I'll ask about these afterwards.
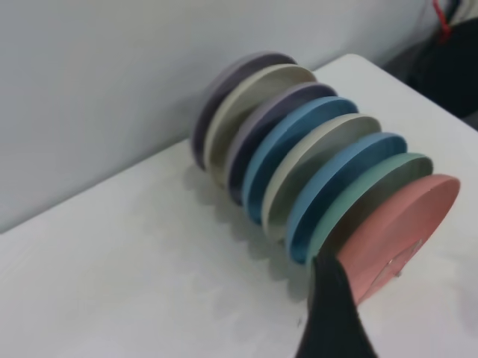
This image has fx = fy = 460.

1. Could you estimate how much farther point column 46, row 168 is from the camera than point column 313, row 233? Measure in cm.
10.7 centimeters
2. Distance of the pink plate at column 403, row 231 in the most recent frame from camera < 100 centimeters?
Yep
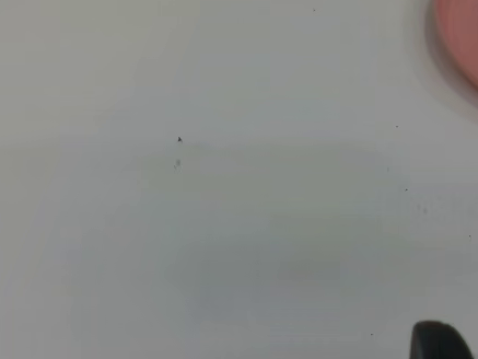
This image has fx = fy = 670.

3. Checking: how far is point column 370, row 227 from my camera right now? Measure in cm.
46.3 centimeters
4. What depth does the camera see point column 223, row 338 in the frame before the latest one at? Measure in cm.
53.9 centimeters
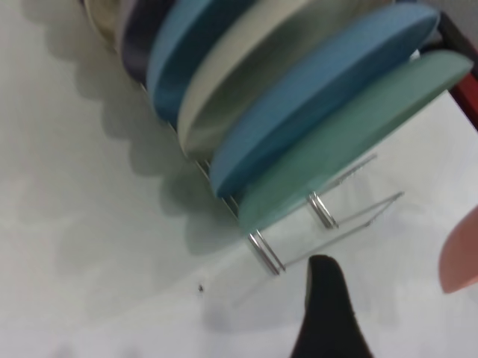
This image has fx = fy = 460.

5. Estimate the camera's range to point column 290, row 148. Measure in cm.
27.1 centimeters
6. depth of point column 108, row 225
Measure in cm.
33.6 centimeters
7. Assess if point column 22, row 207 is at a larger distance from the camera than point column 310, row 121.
Yep
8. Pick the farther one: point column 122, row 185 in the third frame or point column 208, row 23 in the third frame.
Point column 122, row 185 in the third frame
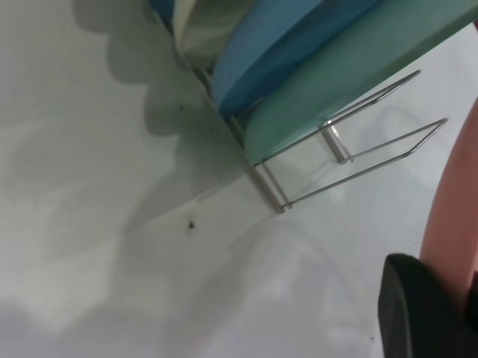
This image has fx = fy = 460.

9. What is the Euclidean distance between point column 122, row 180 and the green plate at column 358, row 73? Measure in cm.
15.3 centimeters
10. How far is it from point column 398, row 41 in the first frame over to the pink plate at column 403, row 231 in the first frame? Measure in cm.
64.5 centimeters
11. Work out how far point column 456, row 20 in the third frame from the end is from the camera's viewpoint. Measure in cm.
54.0 centimeters
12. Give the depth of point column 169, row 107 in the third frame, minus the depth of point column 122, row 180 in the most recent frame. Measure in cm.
5.7 centimeters
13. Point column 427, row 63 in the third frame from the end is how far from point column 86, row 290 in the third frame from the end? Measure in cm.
30.9 centimeters
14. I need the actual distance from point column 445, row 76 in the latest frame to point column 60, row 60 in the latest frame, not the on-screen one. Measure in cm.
41.4 centimeters
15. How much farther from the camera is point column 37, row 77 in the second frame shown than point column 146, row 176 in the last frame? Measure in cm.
27.2 centimeters
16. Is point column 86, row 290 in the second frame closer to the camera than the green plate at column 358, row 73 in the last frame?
Nope
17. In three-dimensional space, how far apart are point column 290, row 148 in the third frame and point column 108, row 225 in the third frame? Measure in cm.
15.2 centimeters
